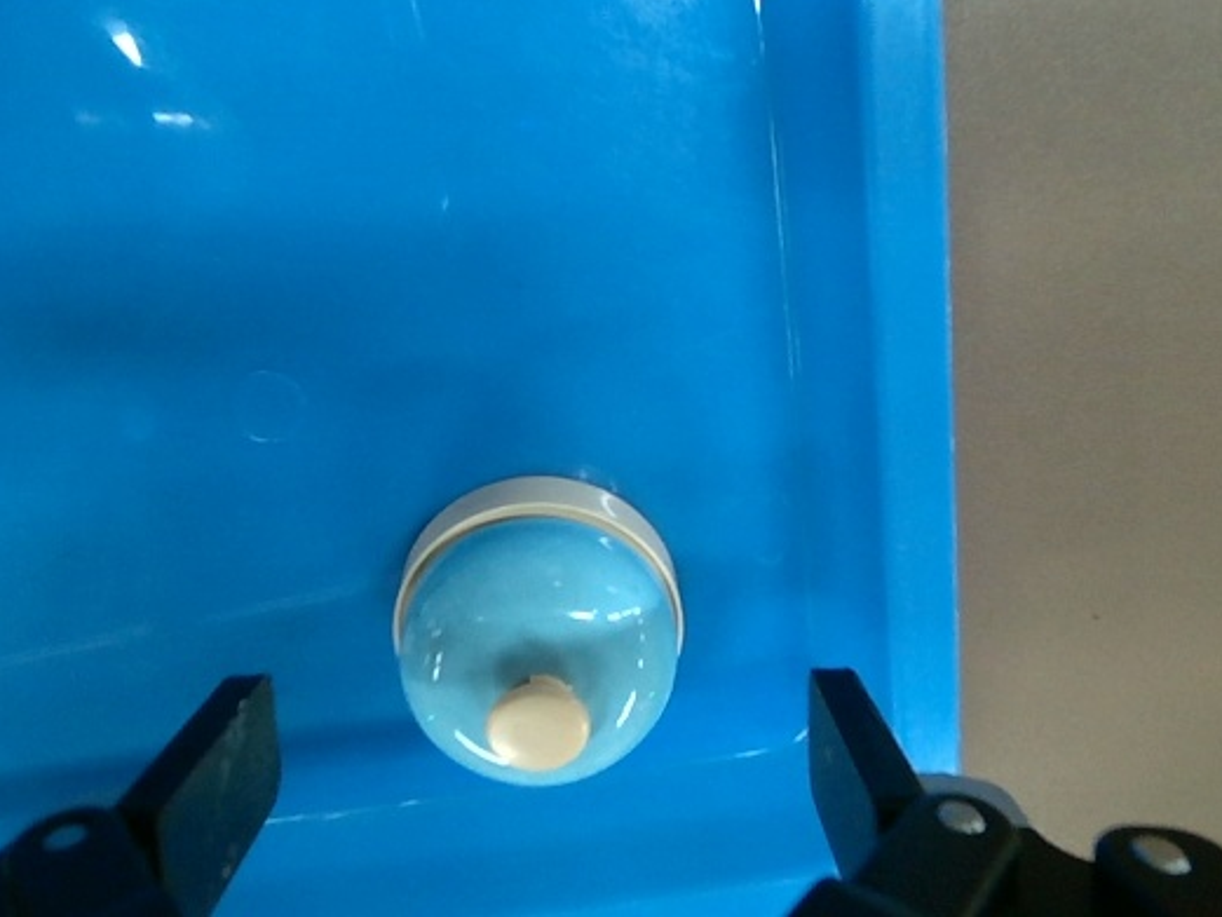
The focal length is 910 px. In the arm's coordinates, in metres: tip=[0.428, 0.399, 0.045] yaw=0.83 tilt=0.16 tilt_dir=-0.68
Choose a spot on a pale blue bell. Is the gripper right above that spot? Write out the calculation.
Pale blue bell: at (538, 632)
Going straight down, the gripper lands at: (543, 659)
Gap right in the picture: about -0.001 m
Gap up in the picture: about 0.004 m
Picture right, in the arm's axes = (cos(yaw), sin(yaw)) = (cos(0.83), sin(0.83)) = (0.675, 0.738)
Picture up, in the arm's axes = (-sin(yaw), cos(yaw)) = (-0.738, 0.675)
Move = gap right * picture right + gap up * picture up = -0.001 * (0.675, 0.738) + 0.004 * (-0.738, 0.675) = (-0.004, 0.002) m
Goal = tip + move = (0.428, 0.399) + (-0.004, 0.002) = (0.424, 0.401) m
Length of the move = sqrt((-0.004)^2 + 0.002^2) = 0.004 m
Lined up (within 0.02 m)? 0.004 < 0.02, so yes
